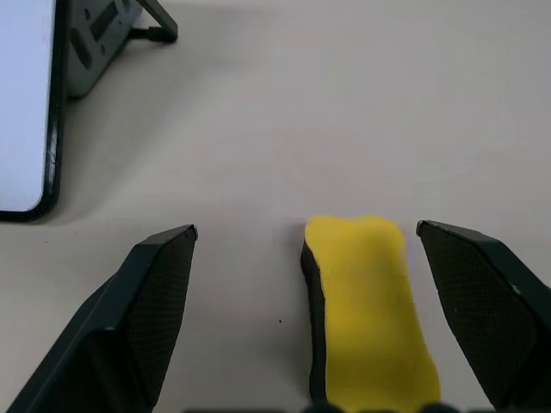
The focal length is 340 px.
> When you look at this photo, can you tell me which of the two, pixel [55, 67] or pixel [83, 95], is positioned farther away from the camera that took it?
Pixel [83, 95]
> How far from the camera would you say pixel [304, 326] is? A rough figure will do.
5 in
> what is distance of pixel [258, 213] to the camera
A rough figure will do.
6 in
